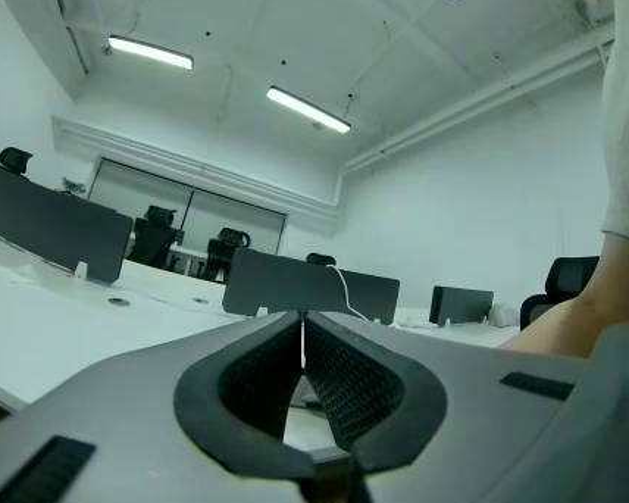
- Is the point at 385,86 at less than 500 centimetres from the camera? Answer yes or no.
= yes
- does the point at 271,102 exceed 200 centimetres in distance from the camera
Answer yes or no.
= yes
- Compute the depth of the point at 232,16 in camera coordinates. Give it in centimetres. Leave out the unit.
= 152
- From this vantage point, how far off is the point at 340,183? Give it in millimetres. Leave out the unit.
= 3862
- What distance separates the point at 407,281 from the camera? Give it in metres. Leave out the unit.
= 2.72
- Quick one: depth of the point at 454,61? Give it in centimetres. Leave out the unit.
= 167
